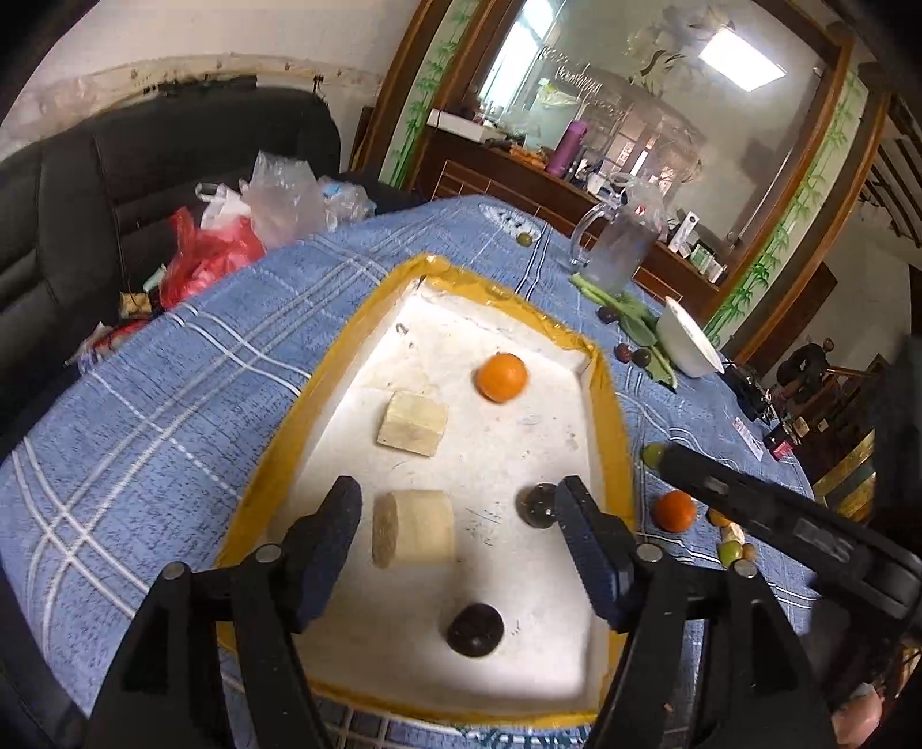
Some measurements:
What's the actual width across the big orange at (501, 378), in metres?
roughly 0.037 metres
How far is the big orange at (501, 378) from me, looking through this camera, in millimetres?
roughly 247 millimetres
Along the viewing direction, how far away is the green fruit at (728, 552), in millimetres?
roughly 229 millimetres
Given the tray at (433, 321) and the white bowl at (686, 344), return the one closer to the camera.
the tray
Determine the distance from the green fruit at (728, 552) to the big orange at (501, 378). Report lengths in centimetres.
roughly 26.9 centimetres
